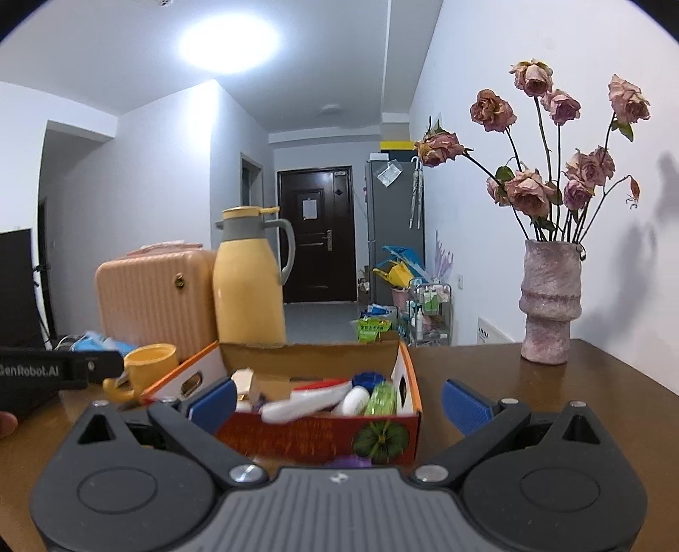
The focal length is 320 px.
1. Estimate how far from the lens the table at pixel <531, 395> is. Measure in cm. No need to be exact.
42 cm
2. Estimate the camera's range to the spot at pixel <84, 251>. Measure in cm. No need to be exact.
279 cm
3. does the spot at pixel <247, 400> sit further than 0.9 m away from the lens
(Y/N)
N
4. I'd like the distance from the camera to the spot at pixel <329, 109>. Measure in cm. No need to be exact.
350 cm
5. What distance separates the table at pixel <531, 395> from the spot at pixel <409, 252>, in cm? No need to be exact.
237 cm
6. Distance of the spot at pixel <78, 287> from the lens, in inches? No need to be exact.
113 in
